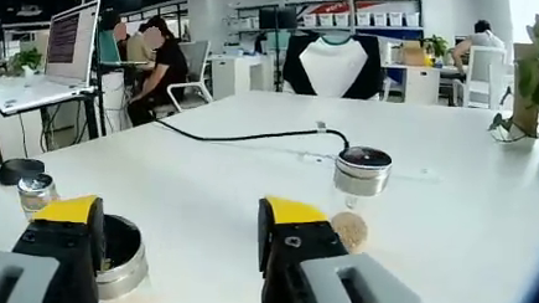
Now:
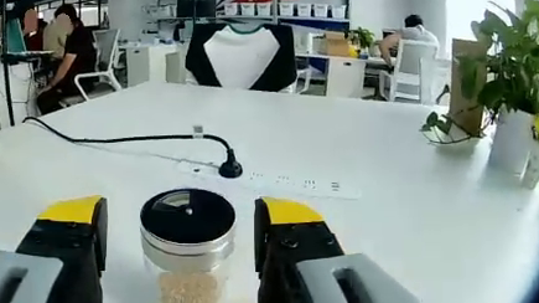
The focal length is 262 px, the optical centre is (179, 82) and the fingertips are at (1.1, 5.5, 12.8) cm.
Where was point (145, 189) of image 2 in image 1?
[276, 179]
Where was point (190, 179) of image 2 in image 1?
[315, 168]
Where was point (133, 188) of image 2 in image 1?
[266, 178]
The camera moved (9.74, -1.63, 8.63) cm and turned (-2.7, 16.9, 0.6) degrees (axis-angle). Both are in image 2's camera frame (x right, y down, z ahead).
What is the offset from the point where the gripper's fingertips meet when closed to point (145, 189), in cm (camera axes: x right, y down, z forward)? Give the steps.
Same point in image 1: (276, 179)
Lens distortion: too large to triangulate
Depth by eye: about 34.6 cm
Right of the camera: about -4.9 cm
Down from the camera: about 15.1 cm
From the fingertips = (right, down, depth) - fingertips = (-4.9, 15.1, 34.6) - (1.1, 5.5, 12.8) = (-6.0, 9.6, 21.8) cm
Is that point where the fingertips would close? no
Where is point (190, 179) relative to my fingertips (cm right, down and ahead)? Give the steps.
Same point in image 1: (315, 168)
Lens distortion: too large to triangulate
Depth by eye: about 37.2 cm
Right of the camera: about 1.5 cm
Down from the camera: about 14.5 cm
From the fingertips = (right, down, depth) - fingertips = (1.5, 14.5, 37.2) - (1.1, 5.5, 12.8) = (0.4, 9.0, 24.4) cm
Is that point where the fingertips would close? no
